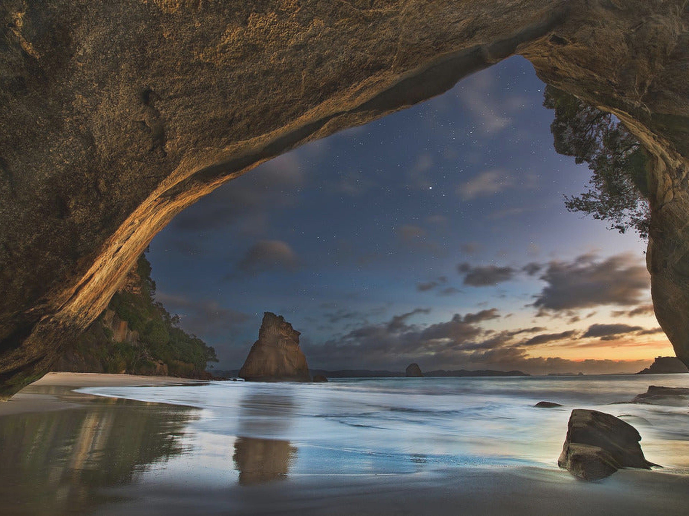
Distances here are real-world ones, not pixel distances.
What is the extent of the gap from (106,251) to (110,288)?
1.48 meters

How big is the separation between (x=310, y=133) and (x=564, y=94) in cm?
820

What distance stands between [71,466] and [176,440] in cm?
152

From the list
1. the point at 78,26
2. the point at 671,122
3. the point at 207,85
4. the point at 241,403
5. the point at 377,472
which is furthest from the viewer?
the point at 241,403

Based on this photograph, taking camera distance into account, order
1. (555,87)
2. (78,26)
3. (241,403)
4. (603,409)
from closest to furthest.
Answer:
1. (78,26)
2. (555,87)
3. (241,403)
4. (603,409)

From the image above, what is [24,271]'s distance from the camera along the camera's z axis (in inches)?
106

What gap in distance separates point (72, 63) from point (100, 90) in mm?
191

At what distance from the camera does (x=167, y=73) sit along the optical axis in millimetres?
2714

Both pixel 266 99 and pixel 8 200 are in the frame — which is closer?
pixel 8 200

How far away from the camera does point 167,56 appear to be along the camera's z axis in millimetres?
2646

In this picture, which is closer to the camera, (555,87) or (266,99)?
(266,99)

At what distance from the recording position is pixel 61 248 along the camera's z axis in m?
2.80

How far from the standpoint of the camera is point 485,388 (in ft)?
126

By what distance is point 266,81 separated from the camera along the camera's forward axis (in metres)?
3.08

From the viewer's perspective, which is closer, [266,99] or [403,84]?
[266,99]

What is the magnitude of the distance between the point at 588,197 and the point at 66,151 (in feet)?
37.4

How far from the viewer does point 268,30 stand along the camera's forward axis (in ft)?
9.04

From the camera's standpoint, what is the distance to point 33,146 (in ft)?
8.34

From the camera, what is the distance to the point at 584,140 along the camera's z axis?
387 inches

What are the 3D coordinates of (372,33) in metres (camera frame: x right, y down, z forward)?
(0.21, -1.69, 3.12)

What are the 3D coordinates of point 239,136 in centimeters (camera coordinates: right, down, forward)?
(-85, -99, 335)

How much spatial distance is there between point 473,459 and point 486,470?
77 centimetres

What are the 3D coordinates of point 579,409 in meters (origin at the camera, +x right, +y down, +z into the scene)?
(3.01, 1.95, 5.30)
